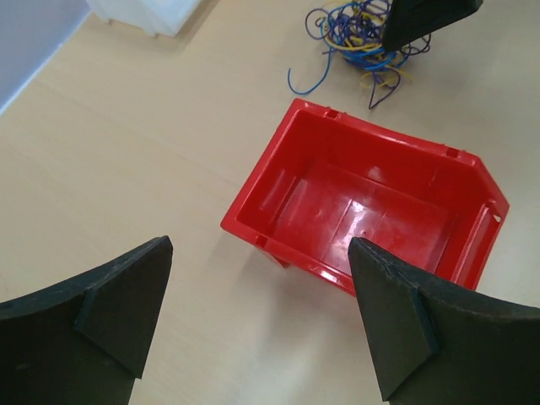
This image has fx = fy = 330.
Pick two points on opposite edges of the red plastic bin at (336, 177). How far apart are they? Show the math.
Real size ≈ 18.0 cm
Edge pixels: (260, 160), (487, 256)
Size in pixels = √((487 - 260)² + (256 - 160)²) = 246 px
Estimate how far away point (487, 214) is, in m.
0.237
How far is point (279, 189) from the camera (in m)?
0.287
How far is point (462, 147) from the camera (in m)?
0.302
